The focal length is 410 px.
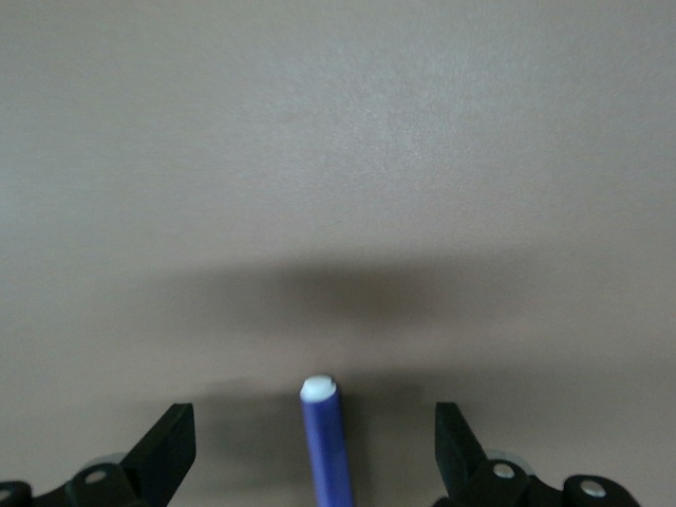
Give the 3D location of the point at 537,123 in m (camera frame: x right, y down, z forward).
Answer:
(0.074, -0.051, 0.153)

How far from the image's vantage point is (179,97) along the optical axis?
0.156m

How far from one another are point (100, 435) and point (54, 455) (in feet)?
0.079

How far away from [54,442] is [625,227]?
257 millimetres

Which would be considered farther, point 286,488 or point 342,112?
point 286,488

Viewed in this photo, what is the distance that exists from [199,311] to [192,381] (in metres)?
0.032

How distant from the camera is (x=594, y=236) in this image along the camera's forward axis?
0.158 metres

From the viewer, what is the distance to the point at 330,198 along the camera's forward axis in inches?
6.30

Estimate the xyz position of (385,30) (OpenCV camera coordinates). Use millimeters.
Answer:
(16, -84, 150)

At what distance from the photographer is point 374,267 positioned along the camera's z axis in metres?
0.163

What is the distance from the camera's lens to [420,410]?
17.2 centimetres

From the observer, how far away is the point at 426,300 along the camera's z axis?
0.540 ft

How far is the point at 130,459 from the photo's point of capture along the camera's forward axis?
11.5cm

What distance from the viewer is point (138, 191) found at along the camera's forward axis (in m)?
0.162

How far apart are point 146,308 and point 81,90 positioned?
89 millimetres

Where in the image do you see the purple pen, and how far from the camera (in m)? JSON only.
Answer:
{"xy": [326, 444], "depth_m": 0.162}
